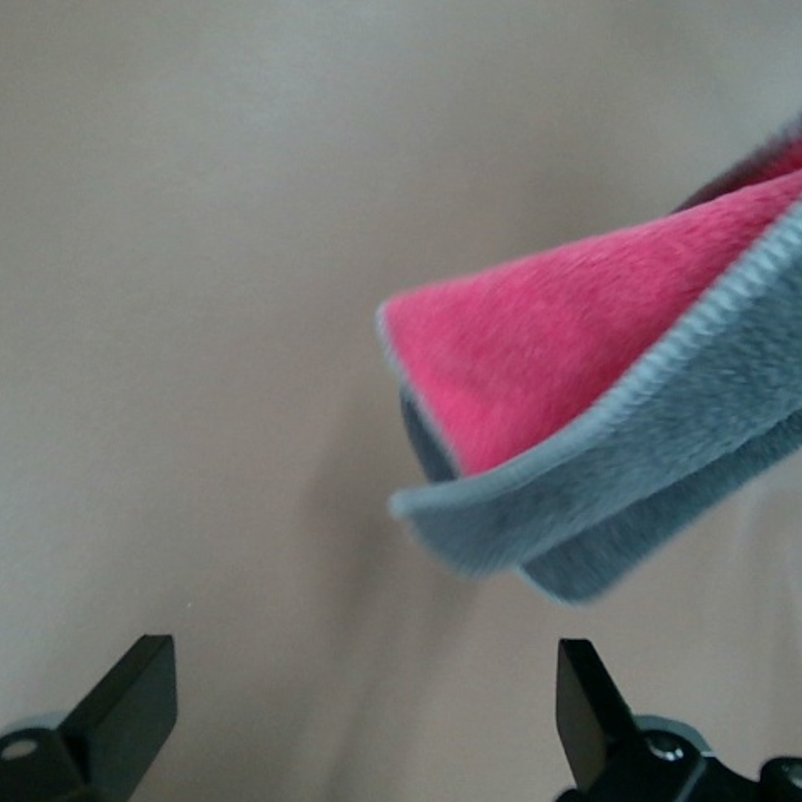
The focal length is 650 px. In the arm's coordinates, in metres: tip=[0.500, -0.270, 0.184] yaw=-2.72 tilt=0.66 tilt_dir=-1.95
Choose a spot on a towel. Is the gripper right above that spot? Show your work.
Towel: pixel (654, 351)
Spot straight below the gripper: (206, 651)
Offset right in the image ≈ 0.062 m
Offset up in the image ≈ 0.077 m
Image right, in the arm's axes = (cos(yaw), sin(yaw)) = (cos(-2.72), sin(-2.72)) = (-0.912, -0.409)
Image up, in the arm's axes = (-sin(yaw), cos(yaw)) = (0.409, -0.912)
Move = offset right * image right + offset up * image up = 0.062 * (-0.912, -0.409) + 0.077 * (0.409, -0.912) = (-0.025, -0.096) m
New position = tip + move = (0.500, -0.270) + (-0.025, -0.096) = (0.475, -0.366) m
Length of the move = sqrt((-0.025)^2 + (-0.096)^2) = 0.099 m
Lined up (within 0.02 m)? 0.099 >= 0.02, so no
